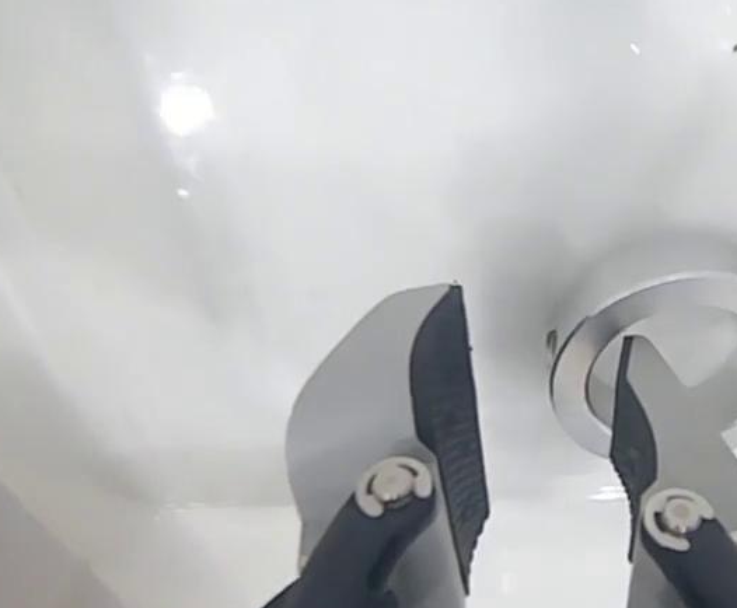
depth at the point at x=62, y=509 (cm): 16.1
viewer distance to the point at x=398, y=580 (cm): 8.5
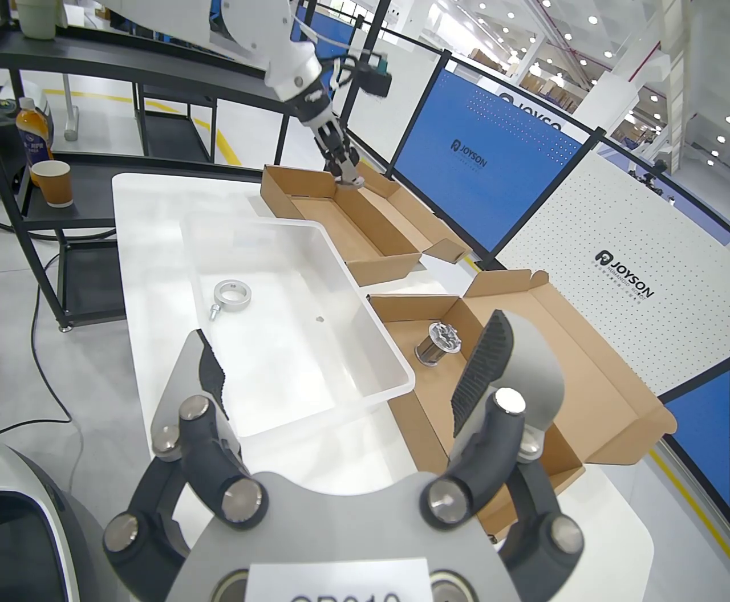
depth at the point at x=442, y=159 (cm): 232.7
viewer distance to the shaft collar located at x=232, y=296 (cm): 38.9
